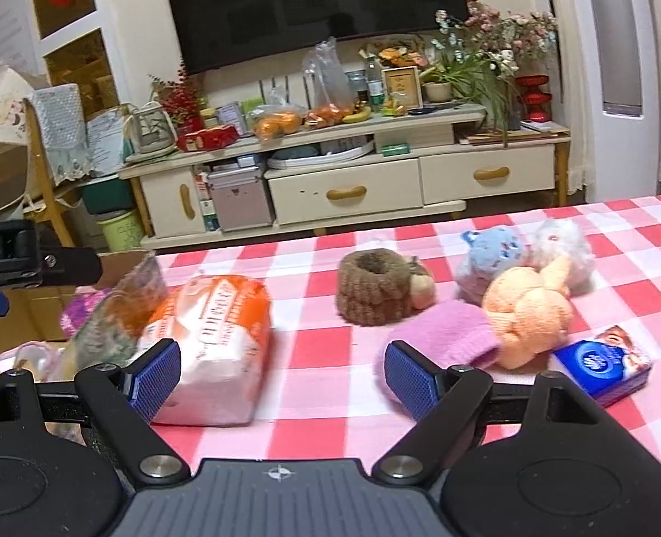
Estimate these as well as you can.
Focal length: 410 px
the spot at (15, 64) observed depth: 1456 millimeters
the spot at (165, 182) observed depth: 1460 millimeters
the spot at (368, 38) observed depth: 1401 millimeters
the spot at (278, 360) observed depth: 352 millimeters
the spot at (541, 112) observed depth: 1375 millimeters
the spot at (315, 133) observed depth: 1326 millimeters
